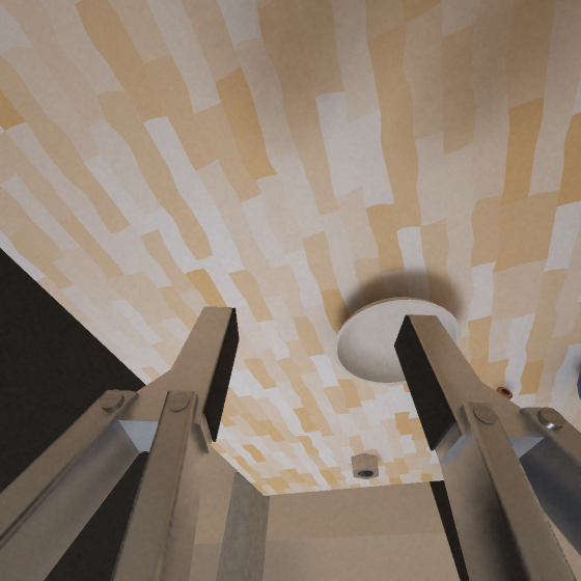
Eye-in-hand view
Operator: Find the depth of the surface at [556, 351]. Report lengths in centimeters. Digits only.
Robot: 23.8
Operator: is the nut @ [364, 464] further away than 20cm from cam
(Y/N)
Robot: Y
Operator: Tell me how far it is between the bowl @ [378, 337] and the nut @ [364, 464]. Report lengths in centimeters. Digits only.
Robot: 21.6
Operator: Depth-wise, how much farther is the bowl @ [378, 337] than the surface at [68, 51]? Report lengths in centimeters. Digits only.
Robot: 9.9
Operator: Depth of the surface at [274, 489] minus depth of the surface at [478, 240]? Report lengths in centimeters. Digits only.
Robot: 26.6
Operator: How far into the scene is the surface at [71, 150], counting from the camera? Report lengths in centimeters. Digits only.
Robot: 16.0
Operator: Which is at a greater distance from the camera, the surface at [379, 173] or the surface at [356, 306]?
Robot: surface at [356, 306]
